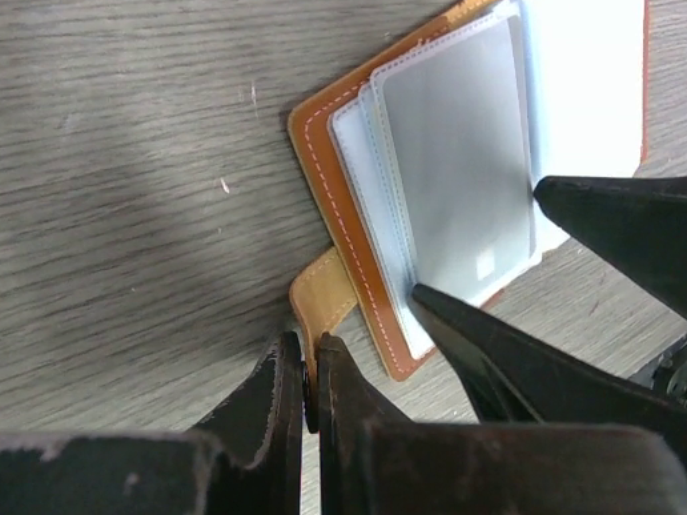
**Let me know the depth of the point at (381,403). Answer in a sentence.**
The z-distance from the camera to the point at (381,403) is 9 cm.

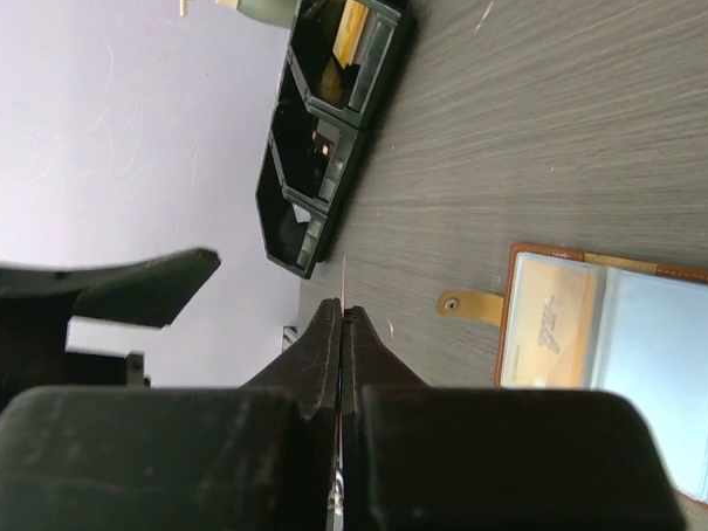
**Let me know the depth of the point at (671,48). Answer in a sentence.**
The z-distance from the camera to the point at (671,48) is 22 cm.

